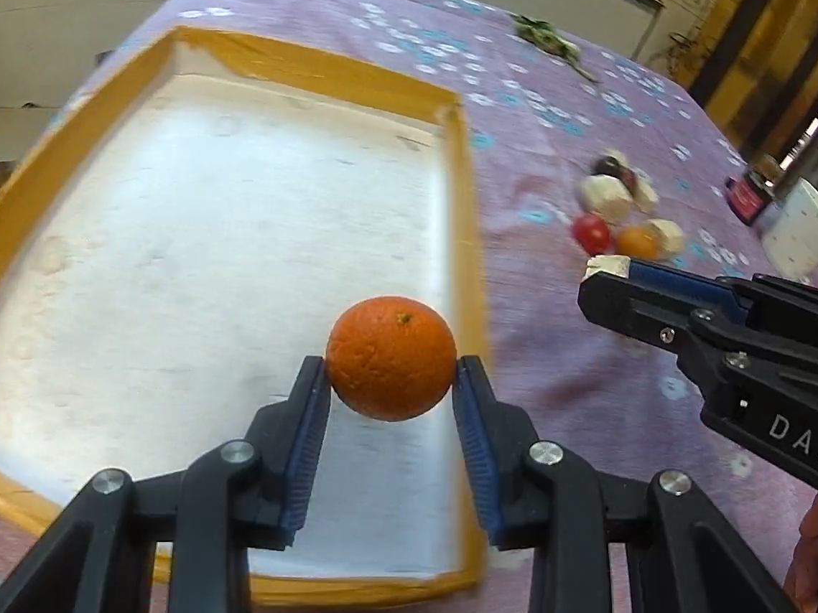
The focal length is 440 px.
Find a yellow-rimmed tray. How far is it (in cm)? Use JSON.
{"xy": [146, 286], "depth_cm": 18.9}
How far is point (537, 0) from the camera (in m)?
1.183
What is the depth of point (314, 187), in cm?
26.4
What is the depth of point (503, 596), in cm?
14.3
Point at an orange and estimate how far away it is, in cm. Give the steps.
Pixel: (389, 357)
Opposite edges: (325, 358), (456, 358)
Apparent size = 456 − 325 = 131 px
Physical size ≈ 3.4 cm
Depth = focal length × physical size / apparent size = 440 × 3.4 / 131 = 11.4 cm
